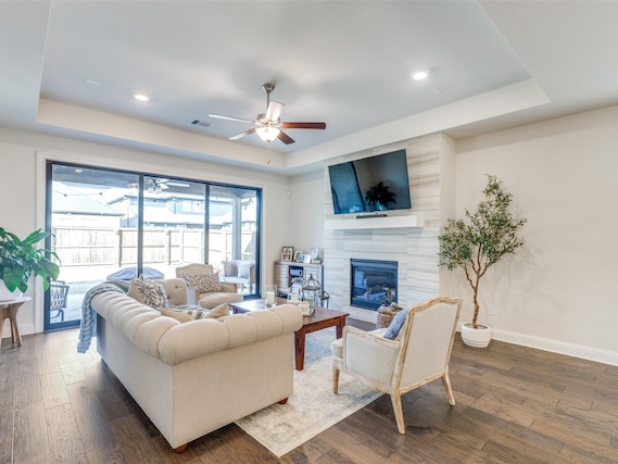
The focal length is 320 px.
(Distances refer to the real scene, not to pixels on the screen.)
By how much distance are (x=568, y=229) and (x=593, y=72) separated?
1.81m

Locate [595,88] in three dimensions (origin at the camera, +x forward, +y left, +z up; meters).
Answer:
(3.11, -2.85, 1.42)

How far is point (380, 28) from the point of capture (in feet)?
8.71

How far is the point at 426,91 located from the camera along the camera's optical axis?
3803 millimetres

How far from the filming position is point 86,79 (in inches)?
141

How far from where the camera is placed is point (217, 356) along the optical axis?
7.08 feet

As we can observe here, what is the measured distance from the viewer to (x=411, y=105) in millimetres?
4247

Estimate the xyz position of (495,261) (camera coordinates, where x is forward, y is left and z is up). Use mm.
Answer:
(3947, -2338, -368)

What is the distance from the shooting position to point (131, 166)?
5343mm

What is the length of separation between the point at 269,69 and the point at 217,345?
2.72 metres

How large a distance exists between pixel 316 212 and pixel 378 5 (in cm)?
464

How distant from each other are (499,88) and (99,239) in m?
6.09

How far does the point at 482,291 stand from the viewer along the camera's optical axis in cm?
448

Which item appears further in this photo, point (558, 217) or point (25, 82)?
point (558, 217)

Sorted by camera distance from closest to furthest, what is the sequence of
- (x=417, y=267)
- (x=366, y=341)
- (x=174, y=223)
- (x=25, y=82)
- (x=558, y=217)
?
1. (x=366, y=341)
2. (x=25, y=82)
3. (x=558, y=217)
4. (x=417, y=267)
5. (x=174, y=223)

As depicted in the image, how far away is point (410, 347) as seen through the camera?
2.27 metres

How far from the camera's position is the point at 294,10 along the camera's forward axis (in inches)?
96.4

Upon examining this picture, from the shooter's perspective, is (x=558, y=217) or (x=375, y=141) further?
(x=375, y=141)

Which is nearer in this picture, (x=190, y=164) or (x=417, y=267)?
(x=417, y=267)

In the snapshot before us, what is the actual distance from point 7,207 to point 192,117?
8.91 ft

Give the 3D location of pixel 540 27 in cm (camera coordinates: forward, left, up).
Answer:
(222, -163, 144)

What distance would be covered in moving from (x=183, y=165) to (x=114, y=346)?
3749mm

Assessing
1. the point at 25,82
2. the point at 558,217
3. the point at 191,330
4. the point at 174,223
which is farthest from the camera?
the point at 174,223
